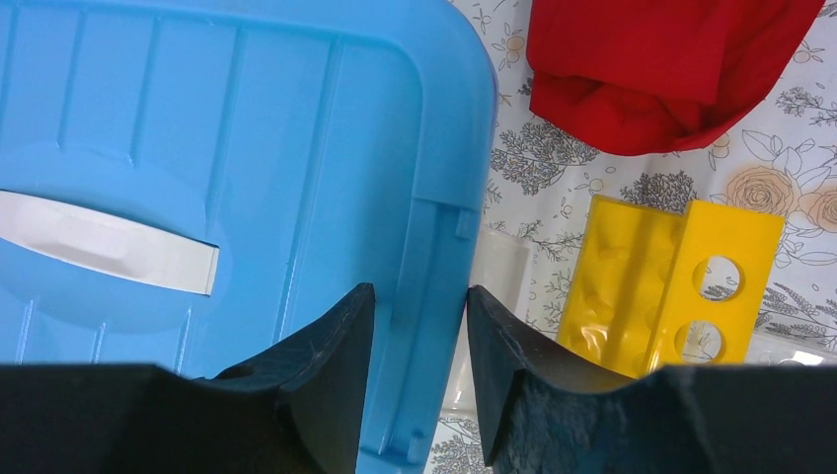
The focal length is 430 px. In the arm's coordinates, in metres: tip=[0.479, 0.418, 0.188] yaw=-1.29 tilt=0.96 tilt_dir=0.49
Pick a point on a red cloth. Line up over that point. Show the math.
Red cloth: at (654, 68)
Where the gripper would land: (420, 294)
Offset right in the picture ≈ 0.104 m
Offset up in the picture ≈ 0.124 m
Picture right, in the arm's axes = (cos(yaw), sin(yaw)) = (cos(-1.29), sin(-1.29)) = (0.277, -0.961)
Picture up, in the arm's axes = (-sin(yaw), cos(yaw)) = (0.961, 0.277)
Move = offset right × picture right + offset up × picture up = 0.104 × (0.277, -0.961) + 0.124 × (0.961, 0.277) = (0.148, -0.066) m
Target = tip + move = (0.479, 0.418) + (0.148, -0.066) = (0.627, 0.352) m
Distance to move = √(0.148² + (-0.066)²) = 0.162 m
Lined up before the move (within 0.02 m)? 0.162 ≥ 0.02, so no
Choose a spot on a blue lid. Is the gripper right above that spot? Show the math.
Blue lid: at (266, 125)
Where the gripper would land: (420, 294)
Offset right in the picture ≈ -0.060 m
Offset up in the picture ≈ 0.063 m
Picture right, in the arm's axes = (cos(yaw), sin(yaw)) = (cos(-1.29), sin(-1.29)) = (0.277, -0.961)
Picture up, in the arm's axes = (-sin(yaw), cos(yaw)) = (0.961, 0.277)
Move = offset right × picture right + offset up × picture up = -0.060 × (0.277, -0.961) + 0.063 × (0.961, 0.277) = (0.044, 0.075) m
Target = tip + move = (0.479, 0.418) + (0.044, 0.075) = (0.523, 0.493) m
Distance to move = √(0.044² + 0.075²) = 0.087 m
Lined up (within 0.02 m)? 0.087 ≥ 0.02, so no
